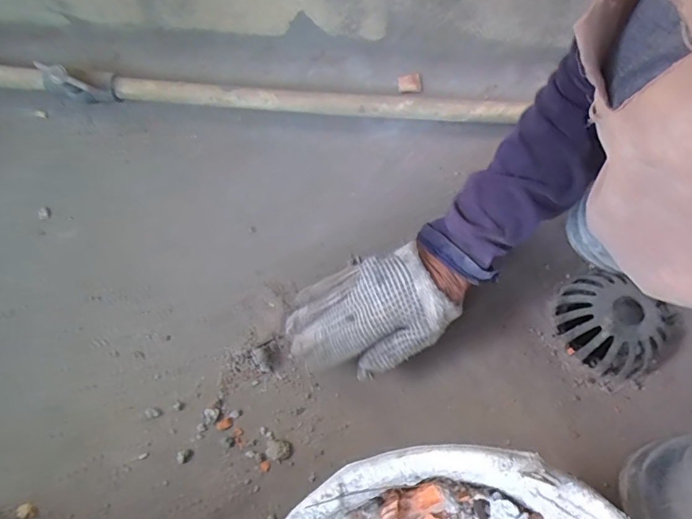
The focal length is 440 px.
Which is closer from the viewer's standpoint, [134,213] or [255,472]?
[255,472]

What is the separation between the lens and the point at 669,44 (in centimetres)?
15.6

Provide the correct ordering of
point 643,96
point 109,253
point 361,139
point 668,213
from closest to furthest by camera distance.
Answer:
point 643,96
point 668,213
point 109,253
point 361,139

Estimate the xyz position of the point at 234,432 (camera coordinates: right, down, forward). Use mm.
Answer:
(-106, 165, 419)

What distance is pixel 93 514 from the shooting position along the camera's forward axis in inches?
15.54

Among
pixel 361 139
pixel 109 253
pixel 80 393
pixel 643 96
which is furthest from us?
pixel 361 139

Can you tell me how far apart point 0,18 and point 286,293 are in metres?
0.500

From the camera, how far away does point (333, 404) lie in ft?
1.398

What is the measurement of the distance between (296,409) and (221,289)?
0.151 metres

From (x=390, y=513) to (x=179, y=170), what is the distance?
0.445 meters

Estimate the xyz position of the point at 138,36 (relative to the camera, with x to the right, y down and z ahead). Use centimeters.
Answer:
(-27.1, -29.1, 57.2)

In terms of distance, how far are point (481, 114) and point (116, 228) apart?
0.445 m

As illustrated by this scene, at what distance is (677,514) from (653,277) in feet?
0.652

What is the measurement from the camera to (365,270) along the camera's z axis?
410 millimetres

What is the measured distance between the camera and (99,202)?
0.522 meters

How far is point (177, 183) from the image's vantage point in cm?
53.3

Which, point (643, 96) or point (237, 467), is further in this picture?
point (237, 467)

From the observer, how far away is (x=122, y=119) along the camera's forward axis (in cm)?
55.7

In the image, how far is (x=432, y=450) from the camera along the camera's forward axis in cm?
25.5

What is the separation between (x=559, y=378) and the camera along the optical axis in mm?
430

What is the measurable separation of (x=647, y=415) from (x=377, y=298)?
282 mm

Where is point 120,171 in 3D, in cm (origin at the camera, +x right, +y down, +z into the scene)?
(-27.8, -10.8, 53.9)

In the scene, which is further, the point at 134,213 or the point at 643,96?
the point at 134,213
